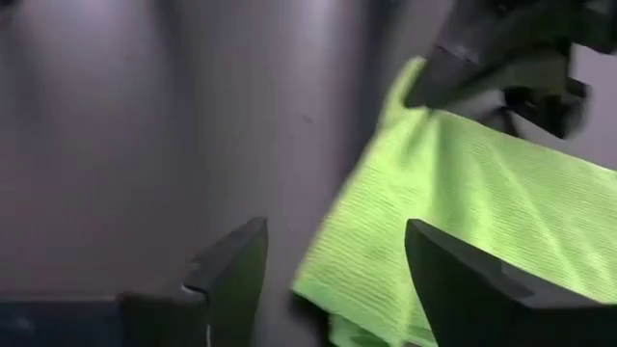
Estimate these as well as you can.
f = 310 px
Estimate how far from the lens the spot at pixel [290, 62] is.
~25.2 cm
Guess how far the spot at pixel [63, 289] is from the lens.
~14.3 cm
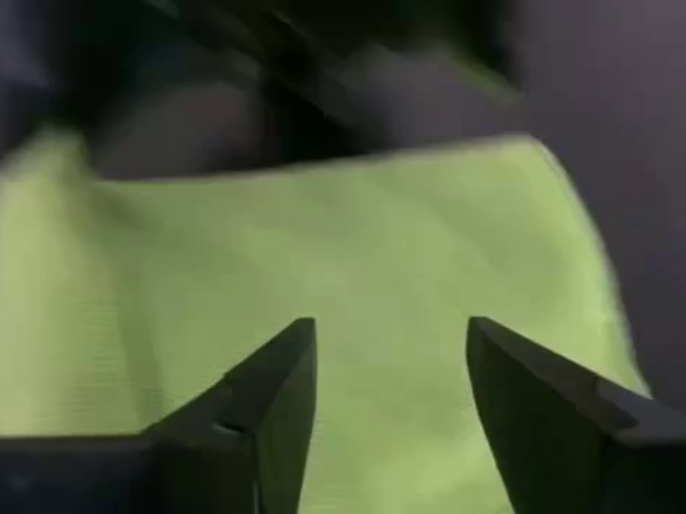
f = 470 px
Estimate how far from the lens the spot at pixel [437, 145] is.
~21.5 cm
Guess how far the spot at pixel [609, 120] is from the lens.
~22.2 cm
